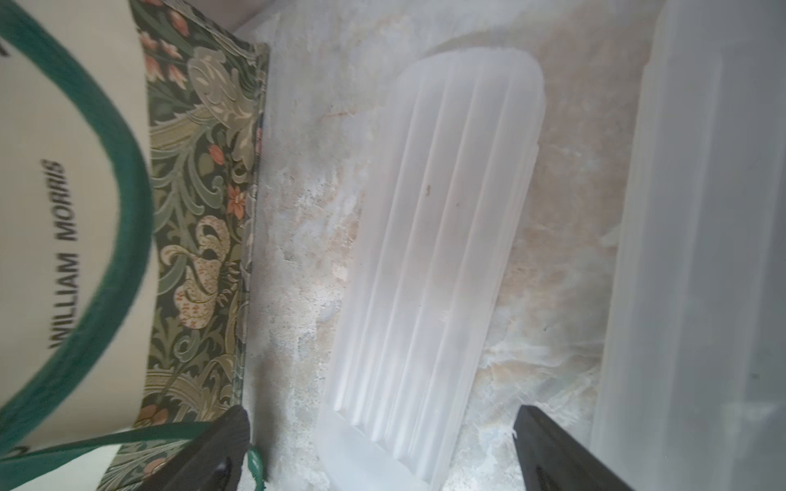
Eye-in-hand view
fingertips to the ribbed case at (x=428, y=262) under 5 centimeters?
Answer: No
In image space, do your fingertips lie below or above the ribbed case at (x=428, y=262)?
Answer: Below
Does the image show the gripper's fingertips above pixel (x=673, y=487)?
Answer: Yes
